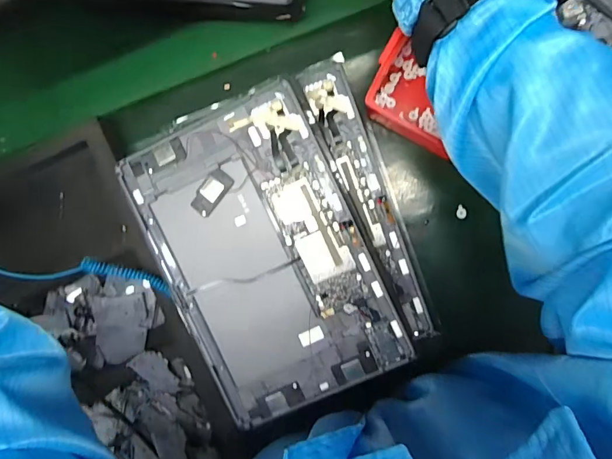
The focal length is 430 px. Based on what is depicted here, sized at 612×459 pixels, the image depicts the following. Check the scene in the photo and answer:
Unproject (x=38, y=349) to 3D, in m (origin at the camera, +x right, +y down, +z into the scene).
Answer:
(-0.211, 0.094, 0.336)

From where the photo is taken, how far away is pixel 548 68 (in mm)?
251

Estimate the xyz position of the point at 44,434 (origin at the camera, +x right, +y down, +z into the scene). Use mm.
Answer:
(-170, 133, 277)

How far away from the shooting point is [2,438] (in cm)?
26.1

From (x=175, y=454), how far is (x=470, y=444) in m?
0.309

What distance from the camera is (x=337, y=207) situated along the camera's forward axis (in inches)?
14.03

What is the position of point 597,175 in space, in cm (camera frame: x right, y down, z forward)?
(16.6, -3.1, 24.3)

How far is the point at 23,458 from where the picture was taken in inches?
10.43

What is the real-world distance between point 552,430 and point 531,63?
0.200 meters

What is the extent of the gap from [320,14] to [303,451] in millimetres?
388

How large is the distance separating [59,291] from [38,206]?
0.303ft

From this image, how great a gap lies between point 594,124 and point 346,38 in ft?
0.876

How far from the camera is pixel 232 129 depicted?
36.1 centimetres

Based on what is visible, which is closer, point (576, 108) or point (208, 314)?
point (576, 108)

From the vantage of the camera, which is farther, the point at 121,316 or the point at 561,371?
the point at 121,316

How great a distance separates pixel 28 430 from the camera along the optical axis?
0.272 m

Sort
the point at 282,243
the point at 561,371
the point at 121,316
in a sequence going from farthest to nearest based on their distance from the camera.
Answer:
the point at 121,316 > the point at 282,243 > the point at 561,371

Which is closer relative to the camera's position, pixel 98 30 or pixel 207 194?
pixel 207 194

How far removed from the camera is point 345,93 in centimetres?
37.5

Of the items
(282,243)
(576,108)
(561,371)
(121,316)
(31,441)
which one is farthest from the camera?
(121,316)

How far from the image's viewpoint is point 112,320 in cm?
42.4

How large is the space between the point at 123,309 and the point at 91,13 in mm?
298

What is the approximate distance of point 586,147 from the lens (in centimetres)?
24.4
